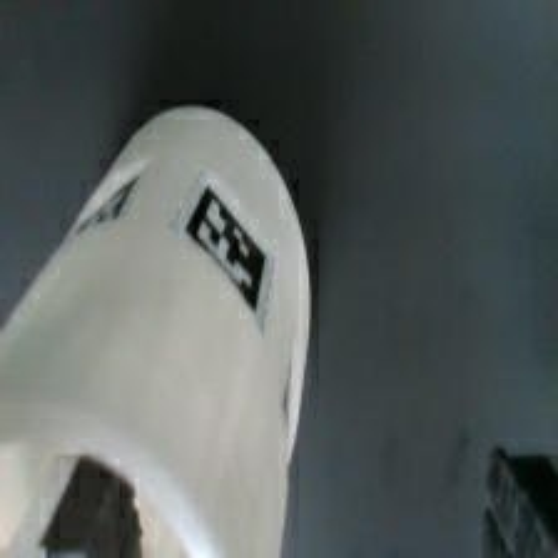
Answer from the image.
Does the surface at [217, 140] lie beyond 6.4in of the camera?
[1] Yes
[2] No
[2] No
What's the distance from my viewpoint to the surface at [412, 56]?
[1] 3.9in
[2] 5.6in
[2] 5.6in
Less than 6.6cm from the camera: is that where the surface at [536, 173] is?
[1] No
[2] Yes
[1] No
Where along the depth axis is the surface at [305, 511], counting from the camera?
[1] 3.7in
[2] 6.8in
[2] 6.8in
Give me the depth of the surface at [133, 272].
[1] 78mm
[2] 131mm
[1] 78mm
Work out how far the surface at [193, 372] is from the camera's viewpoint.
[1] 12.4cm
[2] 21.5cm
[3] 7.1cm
[3] 7.1cm
